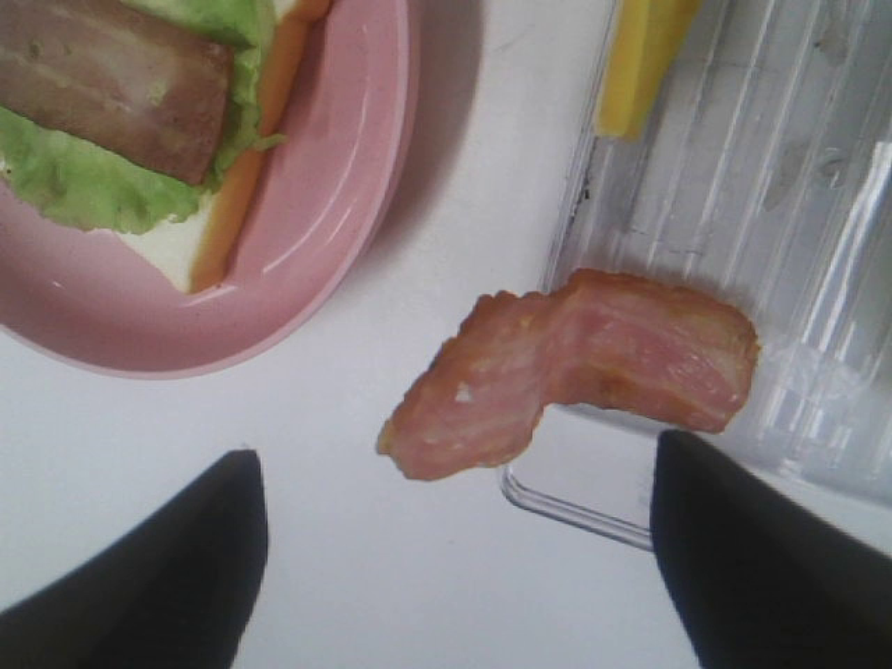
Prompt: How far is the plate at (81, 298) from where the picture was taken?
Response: 248 mm.

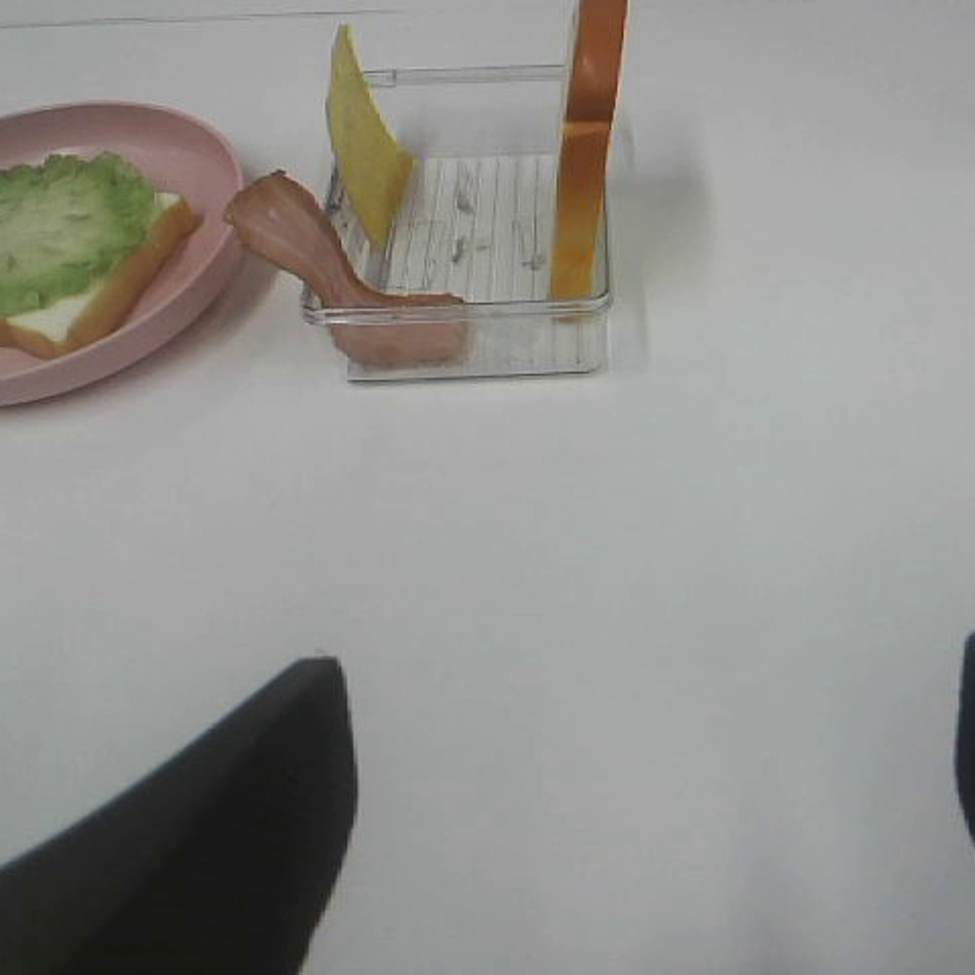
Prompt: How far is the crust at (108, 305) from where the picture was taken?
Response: 474 mm.

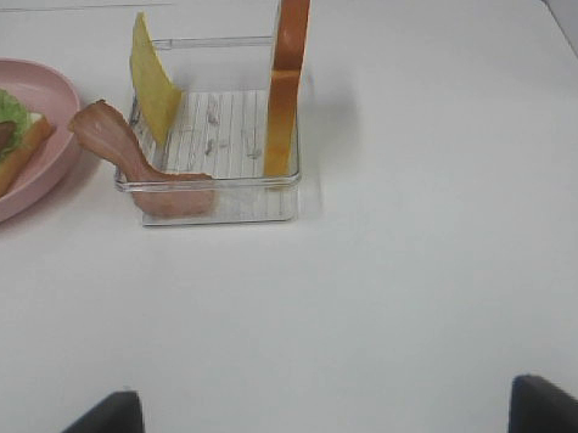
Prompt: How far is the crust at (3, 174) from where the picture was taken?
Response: 476 mm.

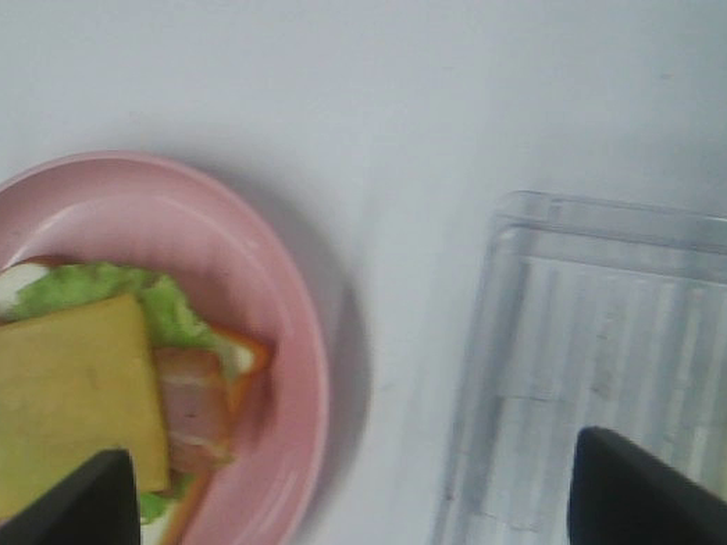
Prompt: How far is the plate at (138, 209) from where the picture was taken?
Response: 306 mm.

